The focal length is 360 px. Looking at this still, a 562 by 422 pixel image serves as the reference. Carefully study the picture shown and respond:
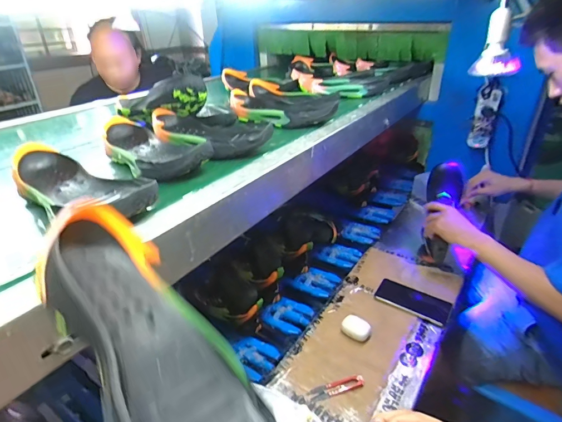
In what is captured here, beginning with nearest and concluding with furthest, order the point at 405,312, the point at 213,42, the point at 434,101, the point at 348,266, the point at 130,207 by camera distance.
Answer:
the point at 130,207 → the point at 405,312 → the point at 348,266 → the point at 434,101 → the point at 213,42

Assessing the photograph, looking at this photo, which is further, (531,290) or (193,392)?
(531,290)

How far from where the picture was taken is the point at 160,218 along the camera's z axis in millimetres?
429

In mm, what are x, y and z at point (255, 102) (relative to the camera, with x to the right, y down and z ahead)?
(-62, -260, 856)

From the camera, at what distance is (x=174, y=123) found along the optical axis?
708 mm

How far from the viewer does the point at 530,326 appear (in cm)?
79.8

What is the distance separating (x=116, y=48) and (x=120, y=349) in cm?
142.9

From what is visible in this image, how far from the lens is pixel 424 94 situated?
1.26 metres

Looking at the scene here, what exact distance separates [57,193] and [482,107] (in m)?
1.18

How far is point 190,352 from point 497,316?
2.854ft

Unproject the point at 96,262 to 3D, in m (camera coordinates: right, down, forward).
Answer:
(-0.148, 0.041, 0.286)

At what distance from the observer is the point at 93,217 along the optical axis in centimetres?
28.7

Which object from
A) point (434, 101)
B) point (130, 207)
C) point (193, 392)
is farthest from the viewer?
point (434, 101)

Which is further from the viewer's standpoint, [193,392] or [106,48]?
[106,48]

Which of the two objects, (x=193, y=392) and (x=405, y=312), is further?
(x=405, y=312)

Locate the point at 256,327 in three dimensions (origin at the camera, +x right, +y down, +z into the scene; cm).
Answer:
(-5.4, 25.6, 78.2)

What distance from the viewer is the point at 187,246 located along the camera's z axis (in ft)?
1.46

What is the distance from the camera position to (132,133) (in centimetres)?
64.4

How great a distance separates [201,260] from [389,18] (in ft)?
4.01

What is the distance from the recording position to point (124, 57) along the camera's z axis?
137.5 cm

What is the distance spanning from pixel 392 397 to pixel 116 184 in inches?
22.14

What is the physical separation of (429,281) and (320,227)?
336mm

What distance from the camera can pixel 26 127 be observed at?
0.79 meters
